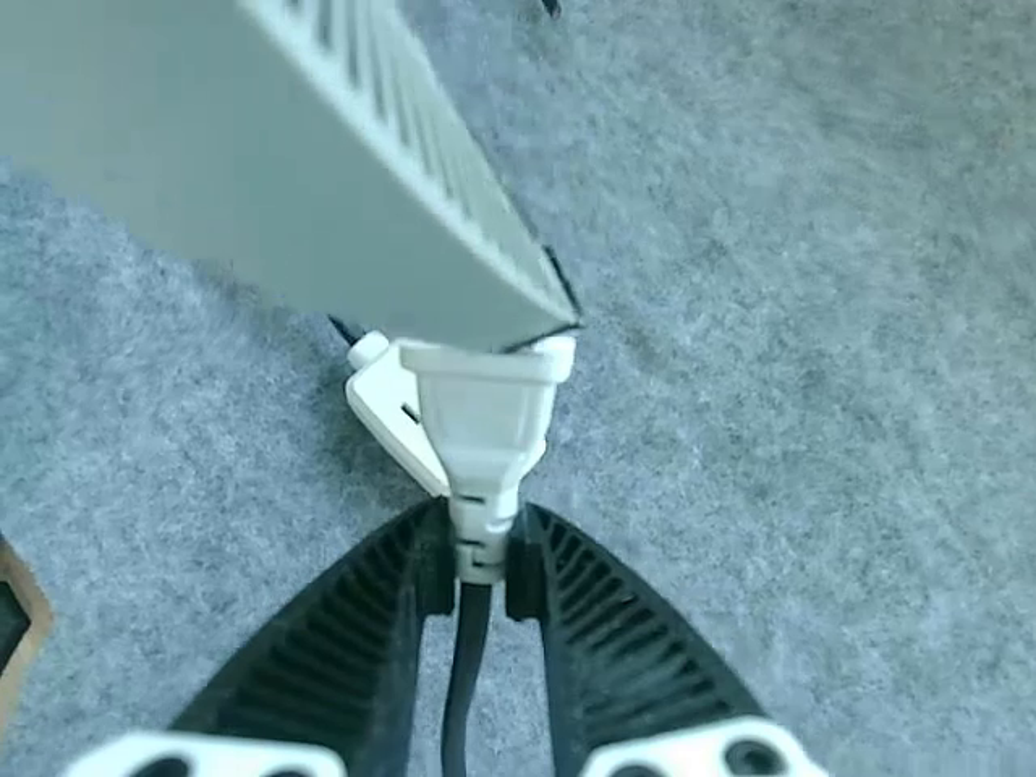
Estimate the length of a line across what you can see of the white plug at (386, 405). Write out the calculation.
Physical size ≈ 3.9 cm
Edge pixels: (364, 336), (408, 473)
Size in pixels = √((408 − 364)² + (473 − 336)²) = 144 px
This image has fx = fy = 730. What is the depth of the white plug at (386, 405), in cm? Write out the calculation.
Distance from the camera = focal length × physical size / size in pixels = 730 × 3.9 / 144 = 19.8 cm
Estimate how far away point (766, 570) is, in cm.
20.0
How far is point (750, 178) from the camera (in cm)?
23.9
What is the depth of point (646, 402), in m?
0.21
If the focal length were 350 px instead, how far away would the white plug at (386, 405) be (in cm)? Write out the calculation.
Distance from the camera = focal length × physical size / size in pixels = 350 × 3.9 / 144 = 9.5 cm
